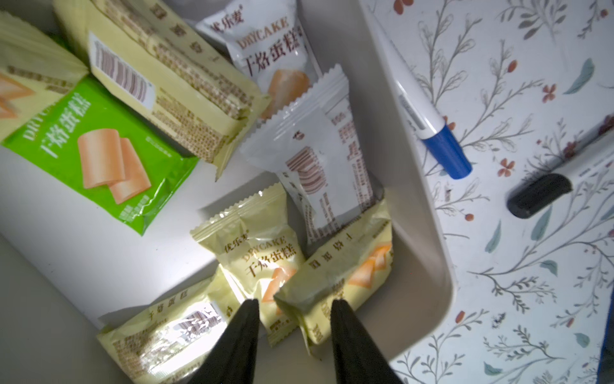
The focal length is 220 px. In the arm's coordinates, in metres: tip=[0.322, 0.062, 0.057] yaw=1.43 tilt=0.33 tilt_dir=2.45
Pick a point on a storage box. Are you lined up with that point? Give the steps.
Storage box: at (112, 269)
Where the gripper would land: (296, 300)
Error right in the image ≈ -0.100 m
Error up in the image ≈ 0.001 m
Image right, in the arm's axes = (cos(yaw), sin(yaw)) = (cos(1.43), sin(1.43)) = (0.140, 0.990)
Image up, in the arm's axes = (-sin(yaw), cos(yaw)) = (-0.990, 0.140)
Move = error right × image right + error up × image up = -0.100 × (0.140, 0.990) + 0.001 × (-0.990, 0.140) = (-0.015, -0.099) m
Goal = tip + move = (0.322, 0.062) + (-0.015, -0.099) = (0.307, -0.037) m
Length of the move = √((-0.015)² + (-0.099)²) = 0.100 m
Lined up (within 0.02 m)? 0.100 ≥ 0.02, so no
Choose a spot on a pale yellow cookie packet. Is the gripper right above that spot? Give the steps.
Pale yellow cookie packet: at (348, 267)
Where the gripper would land: (296, 300)
Error right in the image ≈ 0.027 m
Error up in the image ≈ 0.012 m
Image right, in the arm's axes = (cos(yaw), sin(yaw)) = (cos(1.43), sin(1.43)) = (0.140, 0.990)
Image up, in the arm's axes = (-sin(yaw), cos(yaw)) = (-0.990, 0.140)
Move = error right × image right + error up × image up = 0.027 × (0.140, 0.990) + 0.012 × (-0.990, 0.140) = (-0.008, 0.028) m
Goal = tip + move = (0.322, 0.062) + (-0.008, 0.028) = (0.314, 0.090) m
Length of the move = √((-0.008)² + 0.028²) = 0.029 m
Lined up (within 0.02 m)? 0.029 ≥ 0.02, so no
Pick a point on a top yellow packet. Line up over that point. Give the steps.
Top yellow packet: at (152, 60)
Where the gripper would land: (296, 300)
Error right in the image ≈ -0.053 m
Error up in the image ≈ 0.095 m
Image right, in the arm's axes = (cos(yaw), sin(yaw)) = (cos(1.43), sin(1.43)) = (0.140, 0.990)
Image up, in the arm's axes = (-sin(yaw), cos(yaw)) = (-0.990, 0.140)
Move = error right × image right + error up × image up = -0.053 × (0.140, 0.990) + 0.095 × (-0.990, 0.140) = (-0.101, -0.039) m
Goal = tip + move = (0.322, 0.062) + (-0.101, -0.039) = (0.221, 0.023) m
Length of the move = √((-0.101)² + (-0.039)²) = 0.108 m
Lined up before moving (within 0.02 m)? 0.108 ≥ 0.02, so no
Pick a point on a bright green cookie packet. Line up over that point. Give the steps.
Bright green cookie packet: at (86, 140)
Where the gripper would land: (296, 300)
Error right in the image ≈ -0.090 m
Error up in the image ≈ 0.068 m
Image right, in the arm's axes = (cos(yaw), sin(yaw)) = (cos(1.43), sin(1.43)) = (0.140, 0.990)
Image up, in the arm's axes = (-sin(yaw), cos(yaw)) = (-0.990, 0.140)
Move = error right × image right + error up × image up = -0.090 × (0.140, 0.990) + 0.068 × (-0.990, 0.140) = (-0.080, -0.080) m
Goal = tip + move = (0.322, 0.062) + (-0.080, -0.080) = (0.242, -0.018) m
Length of the move = √((-0.080)² + (-0.080)²) = 0.113 m
Lined up before moving (within 0.02 m)? 0.113 ≥ 0.02, so no
